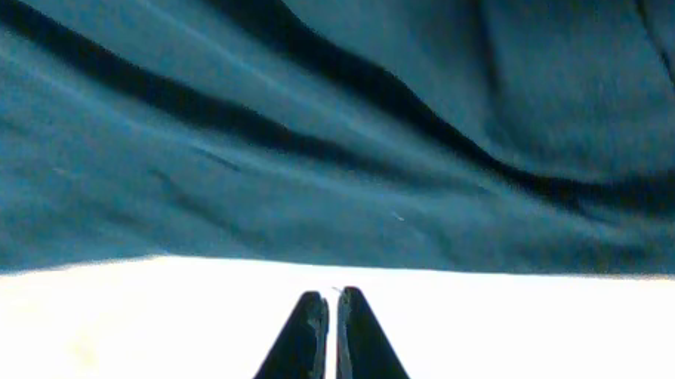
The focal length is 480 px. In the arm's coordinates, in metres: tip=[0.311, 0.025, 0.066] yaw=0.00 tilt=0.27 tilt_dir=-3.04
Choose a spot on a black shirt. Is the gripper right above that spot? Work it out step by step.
Black shirt: pixel (307, 79)
Where the gripper would land: (396, 152)
Offset right in the image ~ -0.032 m
Offset up in the image ~ 0.023 m
Image right, in the arm's axes = (cos(yaw), sin(yaw)) = (cos(0.00), sin(0.00)) = (1.000, 0.000)
Image up, in the arm's axes = (-sin(yaw), cos(yaw)) = (0.000, 1.000)
Move = offset right * image right + offset up * image up = -0.032 * (1.000, 0.000) + 0.023 * (0.000, 1.000) = (-0.032, 0.023) m
Target = tip + move = (0.311, 0.025) + (-0.032, 0.023) = (0.279, 0.048) m
Distance to move = sqrt((-0.032)**2 + 0.023**2) = 0.039 m
Lined up (within 0.02 m)? 0.039 >= 0.02, so no
